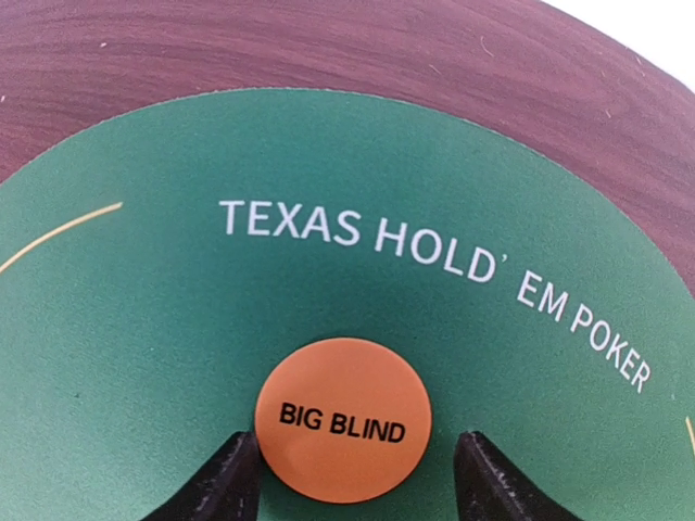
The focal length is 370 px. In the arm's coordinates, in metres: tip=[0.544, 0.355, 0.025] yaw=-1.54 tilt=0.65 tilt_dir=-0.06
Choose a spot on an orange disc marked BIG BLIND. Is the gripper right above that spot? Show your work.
Orange disc marked BIG BLIND: pixel (343, 411)
Where the gripper would land: (358, 455)
Error right in the picture ≈ -0.004 m
Error up in the picture ≈ 0.013 m
Picture right, in the arm's axes = (cos(yaw), sin(yaw)) = (cos(-1.54), sin(-1.54)) = (0.031, -1.000)
Picture up, in the arm's axes = (-sin(yaw), cos(yaw)) = (1.000, 0.031)
Move = error right × picture right + error up × picture up = -0.004 × (0.031, -1.000) + 0.013 × (1.000, 0.031) = (0.013, 0.004) m
Goal = tip + move = (0.544, 0.355) + (0.013, 0.004) = (0.557, 0.359) m
Length of the move = √(0.013² + 0.004²) = 0.014 m
Lined up (within 0.02 m)? 0.014 < 0.02, so yes
